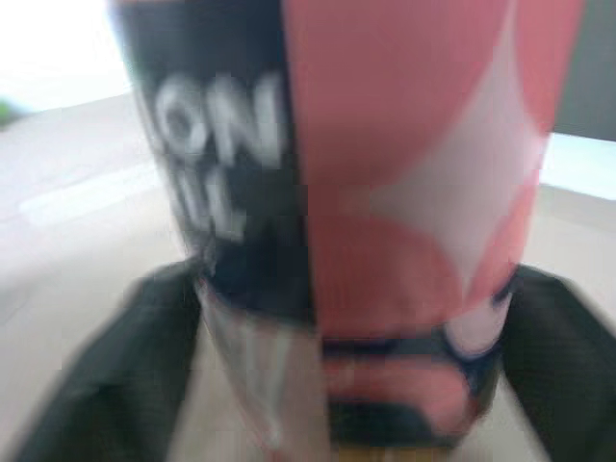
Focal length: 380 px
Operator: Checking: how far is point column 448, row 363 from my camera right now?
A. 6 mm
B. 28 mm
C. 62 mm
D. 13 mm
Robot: C
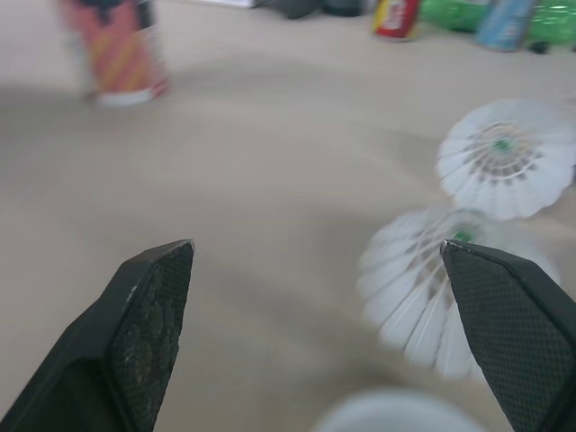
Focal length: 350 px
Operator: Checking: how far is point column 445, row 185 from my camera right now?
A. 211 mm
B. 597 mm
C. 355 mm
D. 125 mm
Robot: A
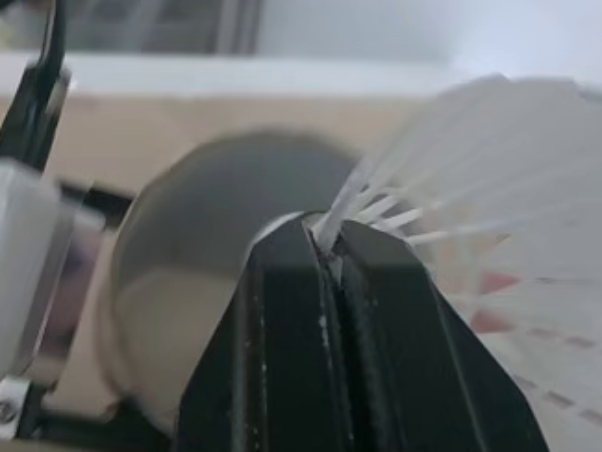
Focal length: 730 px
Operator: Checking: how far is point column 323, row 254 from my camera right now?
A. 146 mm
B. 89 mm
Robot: B
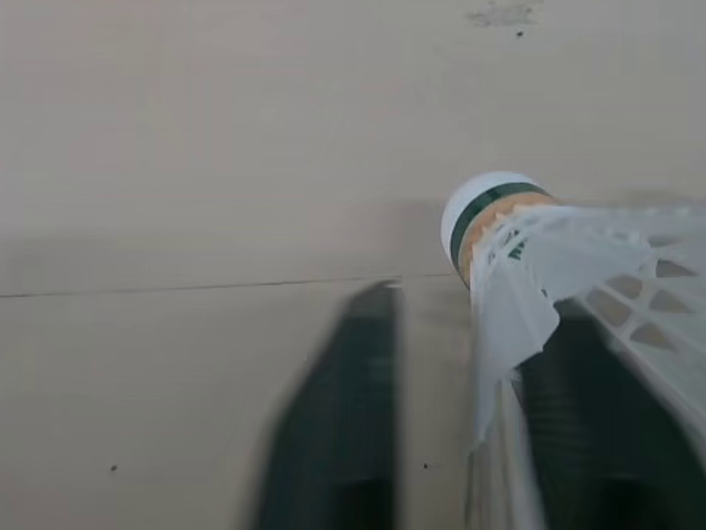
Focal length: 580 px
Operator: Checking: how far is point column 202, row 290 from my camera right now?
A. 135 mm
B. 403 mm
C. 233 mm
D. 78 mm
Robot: A
